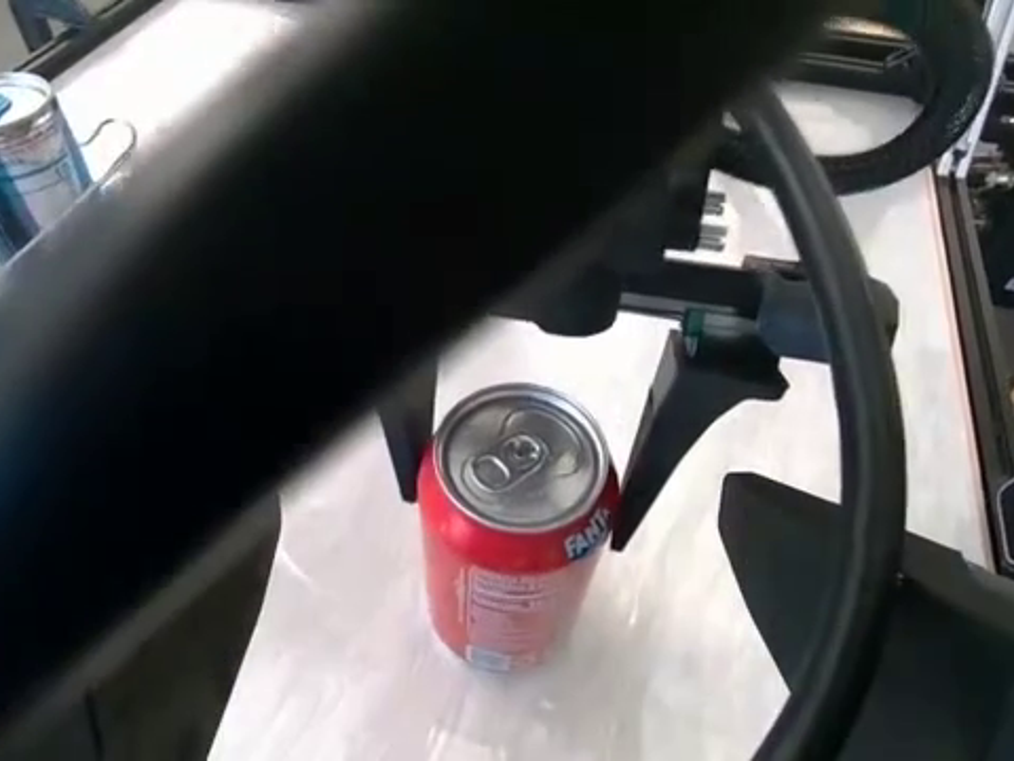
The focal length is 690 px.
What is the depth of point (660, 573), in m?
0.329
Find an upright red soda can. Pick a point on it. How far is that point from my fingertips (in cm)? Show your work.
Where the fingertips would meet: at (512, 506), depth ≈ 11.0 cm
Upright red soda can: at (512, 531), depth ≈ 20.5 cm
Forward = object depth - fingertip depth = 20.5 - 11.0 = 9.5 cm
Right of the fingertips ≈ 0.9 cm
Down from the fingertips ≈ 2.4 cm
Straight-line distance = √(forward² + right² + down²) = √(9.5² + 0.9² + 2.4²) = 9.8 cm
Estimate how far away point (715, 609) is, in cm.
31.8
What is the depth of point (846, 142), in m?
0.551
